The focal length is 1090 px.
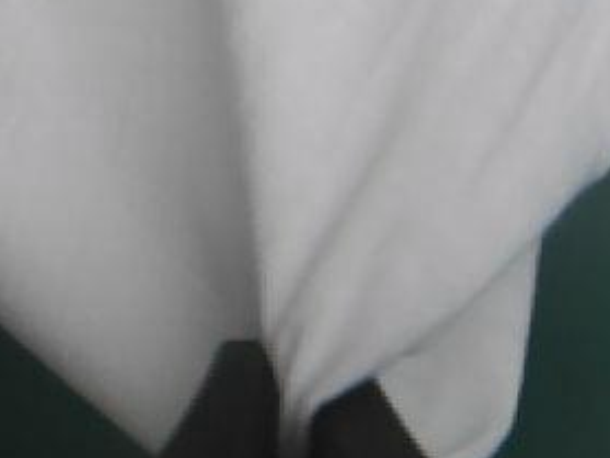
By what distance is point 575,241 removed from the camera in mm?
210

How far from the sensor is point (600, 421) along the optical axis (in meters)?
0.212

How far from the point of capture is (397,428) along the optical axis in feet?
0.327

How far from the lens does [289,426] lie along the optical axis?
10.6 centimetres
